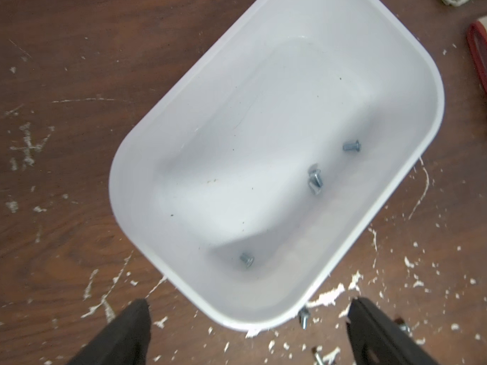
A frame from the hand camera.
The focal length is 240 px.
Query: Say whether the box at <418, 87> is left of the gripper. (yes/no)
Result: no
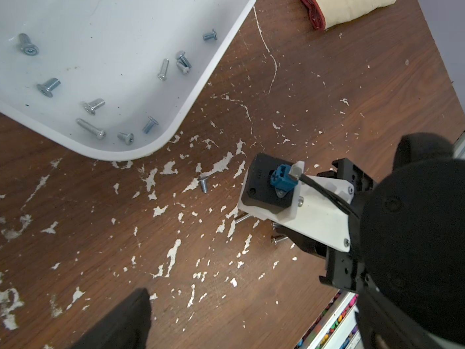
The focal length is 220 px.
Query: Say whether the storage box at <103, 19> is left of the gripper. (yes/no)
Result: yes
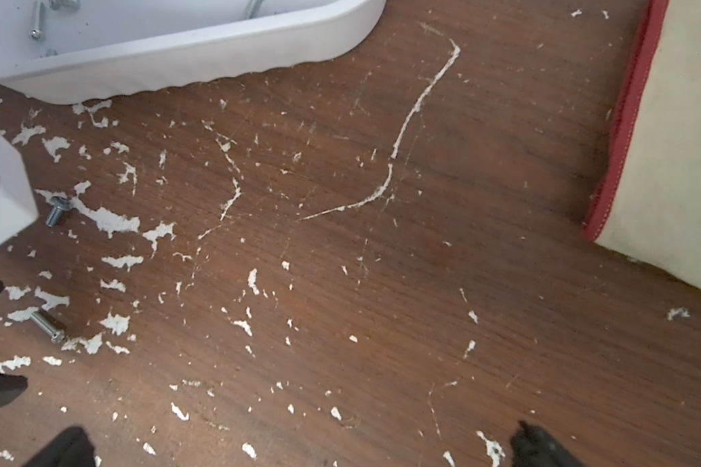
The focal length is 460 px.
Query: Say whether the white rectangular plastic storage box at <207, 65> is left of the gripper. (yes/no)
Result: yes
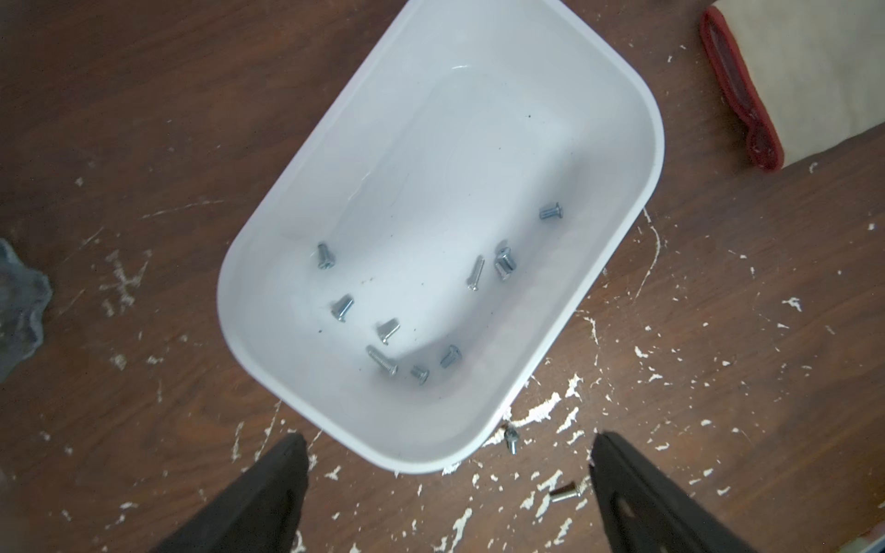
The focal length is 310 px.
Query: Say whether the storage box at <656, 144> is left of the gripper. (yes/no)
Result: no
